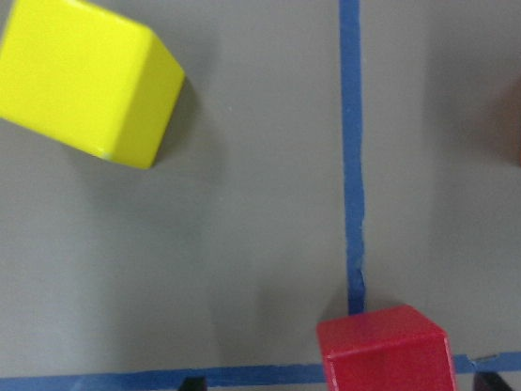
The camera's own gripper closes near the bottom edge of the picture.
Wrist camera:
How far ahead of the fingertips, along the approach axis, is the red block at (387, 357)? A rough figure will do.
Close to 8 millimetres.
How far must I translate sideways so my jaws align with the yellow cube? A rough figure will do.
About 87 millimetres left, I think.
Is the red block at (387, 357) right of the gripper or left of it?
Looks like right.
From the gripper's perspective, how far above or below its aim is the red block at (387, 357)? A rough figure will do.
Target offset 7 millimetres up.
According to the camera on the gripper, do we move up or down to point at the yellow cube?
Needs to go up.
